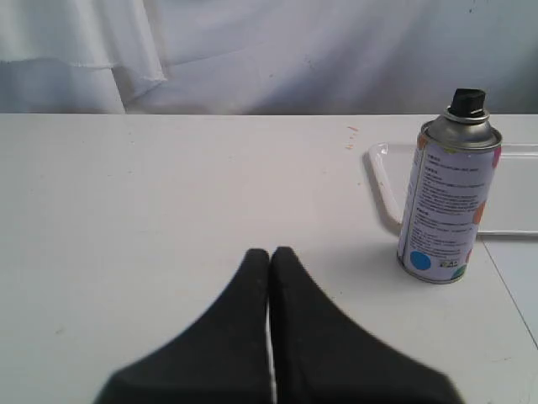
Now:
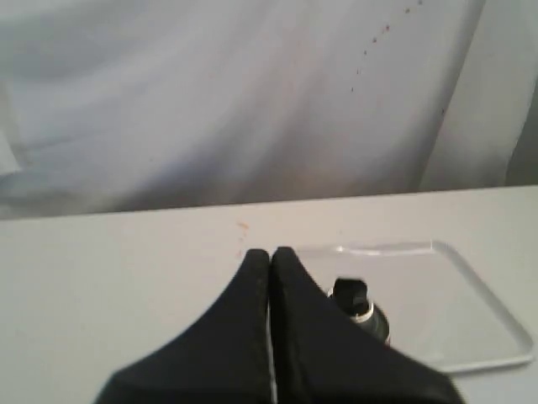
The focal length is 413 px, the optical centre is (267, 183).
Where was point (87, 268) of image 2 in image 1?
[222, 144]
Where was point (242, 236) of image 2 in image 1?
[353, 134]
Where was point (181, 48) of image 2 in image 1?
out of view
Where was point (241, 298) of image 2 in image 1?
on the gripper
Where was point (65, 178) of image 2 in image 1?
[199, 91]
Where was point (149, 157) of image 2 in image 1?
[269, 75]
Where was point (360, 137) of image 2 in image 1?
[476, 64]
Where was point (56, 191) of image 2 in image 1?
[191, 103]
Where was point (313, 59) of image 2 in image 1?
out of view
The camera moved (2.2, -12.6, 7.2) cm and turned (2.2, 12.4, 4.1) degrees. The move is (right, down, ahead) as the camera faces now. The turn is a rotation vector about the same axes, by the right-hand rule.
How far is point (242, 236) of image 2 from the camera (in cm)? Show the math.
Match in image 1: (353, 134)
Lens distortion: small
Corrected for the turn = (353, 134) rotated by (-2.2, -12.4, -4.1) degrees = (259, 148)
Disparity in y = 148 - 236 = -88 px
Pixels from centre = 148 - 183 = -35 px
Depth = (focal length × move down - pixels from centre × move ahead) / disparity = (413 × (-12.6) - (-35) × 7.2) / (-88) = (-5203.8 - (-252)) / (-88) = -4951.8 / (-88) = 56.3 cm
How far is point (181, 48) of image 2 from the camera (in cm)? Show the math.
Match in image 1: out of view, so can't triangulate
Estimated depth ≈ 64.3 cm
